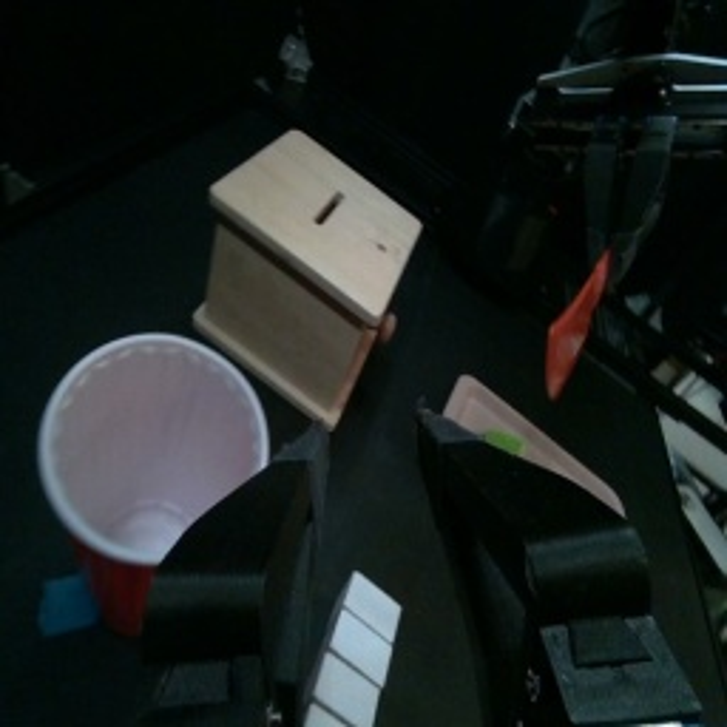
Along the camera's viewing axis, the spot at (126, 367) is 257 millimeters out.
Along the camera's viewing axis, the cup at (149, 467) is 293 millimeters out.
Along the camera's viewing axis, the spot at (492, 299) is 691 millimeters out.
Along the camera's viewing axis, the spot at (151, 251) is 483 millimeters out.
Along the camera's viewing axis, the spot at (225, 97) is 717 millimeters out.
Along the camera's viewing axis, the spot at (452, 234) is 738 millimeters out.
